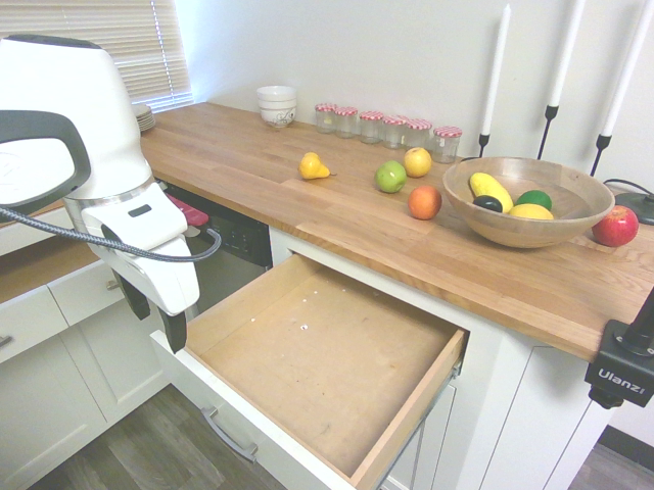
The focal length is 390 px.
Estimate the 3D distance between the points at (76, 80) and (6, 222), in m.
0.13
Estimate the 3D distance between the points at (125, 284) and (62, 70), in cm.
27.8
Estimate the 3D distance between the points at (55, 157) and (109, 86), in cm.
8.1
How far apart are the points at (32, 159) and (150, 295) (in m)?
0.18
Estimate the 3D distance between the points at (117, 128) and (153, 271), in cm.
13.5
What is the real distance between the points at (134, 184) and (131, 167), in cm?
1.6
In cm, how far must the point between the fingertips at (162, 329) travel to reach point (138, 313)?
4.3
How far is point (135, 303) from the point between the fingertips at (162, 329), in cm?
5.0
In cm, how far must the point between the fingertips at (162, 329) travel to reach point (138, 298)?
5.3
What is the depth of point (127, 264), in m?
0.44
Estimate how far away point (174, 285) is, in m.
0.40
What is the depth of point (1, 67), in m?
0.30
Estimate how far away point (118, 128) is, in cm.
35.9
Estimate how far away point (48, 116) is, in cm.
31.2
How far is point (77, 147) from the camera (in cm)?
32.8
